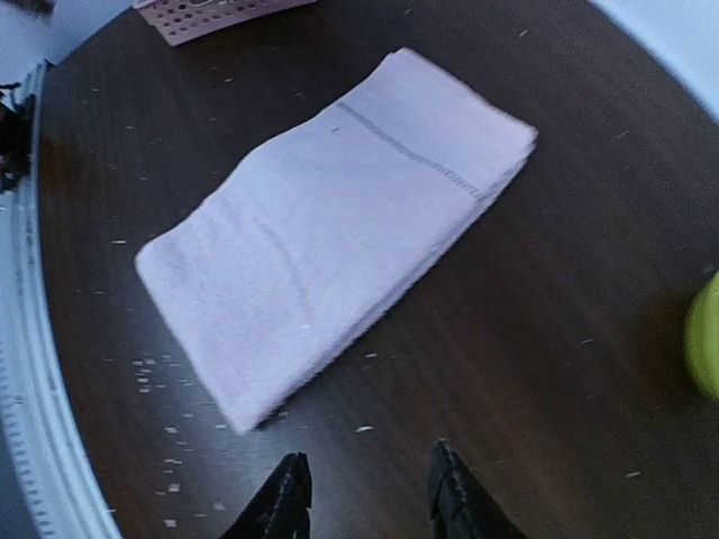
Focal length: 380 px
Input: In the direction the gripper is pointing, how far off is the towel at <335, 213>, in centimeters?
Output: 20.5
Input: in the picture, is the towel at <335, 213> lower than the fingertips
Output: no
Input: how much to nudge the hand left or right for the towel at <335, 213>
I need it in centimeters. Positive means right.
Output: -2.4
